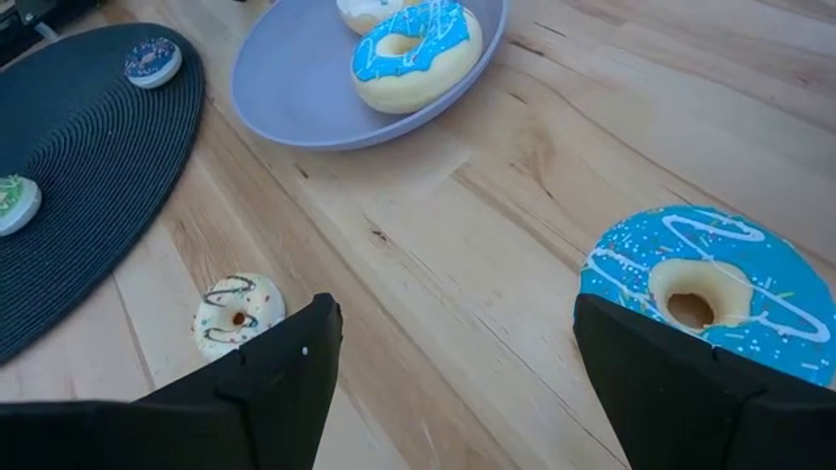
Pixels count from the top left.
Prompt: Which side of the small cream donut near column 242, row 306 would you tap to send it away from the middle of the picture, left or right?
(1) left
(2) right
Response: 2

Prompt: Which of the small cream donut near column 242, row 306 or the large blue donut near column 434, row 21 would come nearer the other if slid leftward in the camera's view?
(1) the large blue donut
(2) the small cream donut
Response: 1

